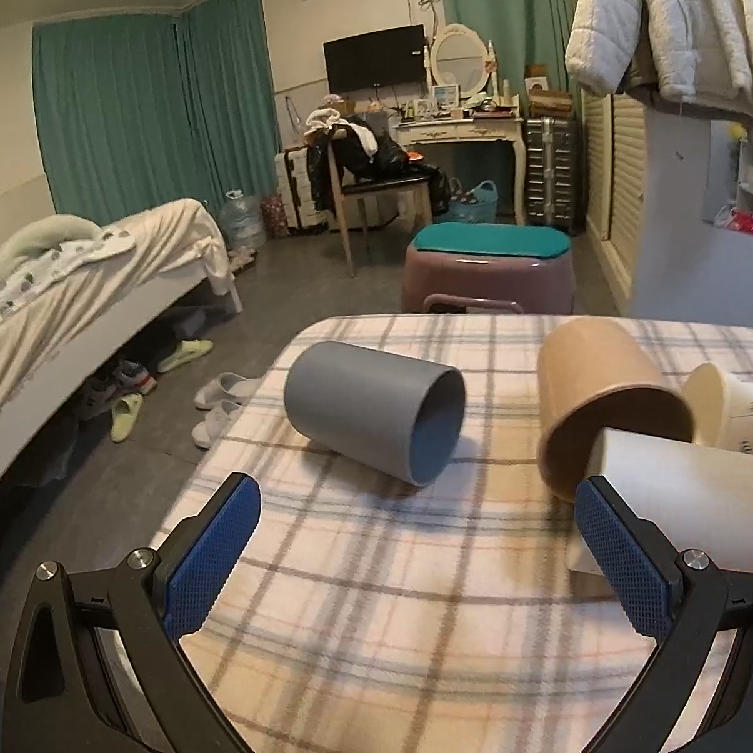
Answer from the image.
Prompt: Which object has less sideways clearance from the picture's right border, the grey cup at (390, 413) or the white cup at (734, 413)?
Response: the white cup

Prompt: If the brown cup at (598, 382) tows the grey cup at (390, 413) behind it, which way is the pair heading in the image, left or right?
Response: right

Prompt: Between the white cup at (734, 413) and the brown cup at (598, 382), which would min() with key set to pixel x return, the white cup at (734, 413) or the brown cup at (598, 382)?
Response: the brown cup

